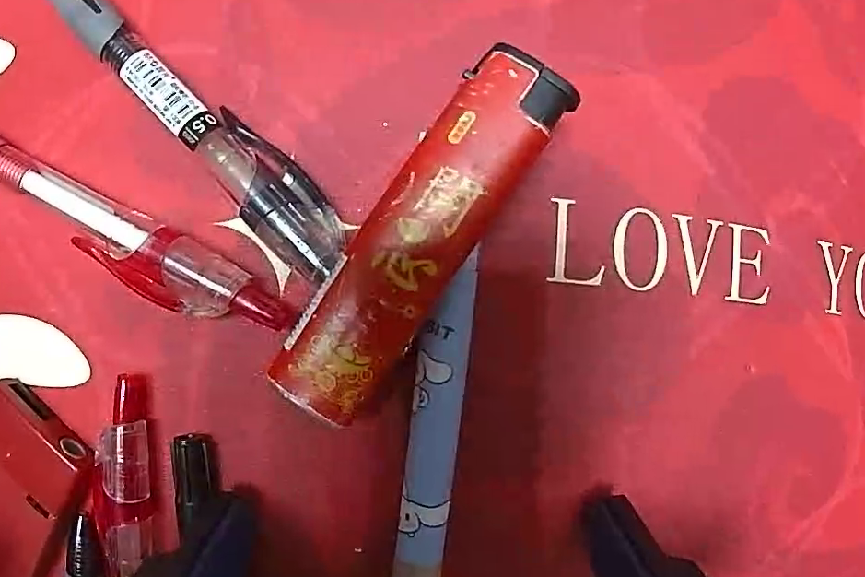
the light blue pen located at <447, 332> z distance from camera: 0.095 m.
width (the red lighter located at <451, 186>): 0.016 m.
spatial distance the red pen located at <170, 269> to the light blue pen located at <447, 332>: 0.051 m.
estimated depth of the red lighter located at <451, 186>: 0.085 m.
